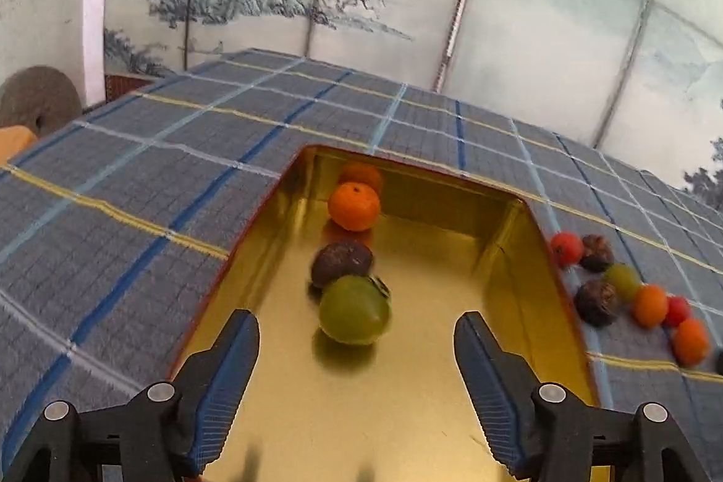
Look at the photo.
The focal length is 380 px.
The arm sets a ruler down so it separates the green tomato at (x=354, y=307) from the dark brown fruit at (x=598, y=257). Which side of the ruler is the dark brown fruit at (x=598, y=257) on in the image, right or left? right
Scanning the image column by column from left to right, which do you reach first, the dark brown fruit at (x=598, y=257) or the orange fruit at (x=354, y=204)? the orange fruit
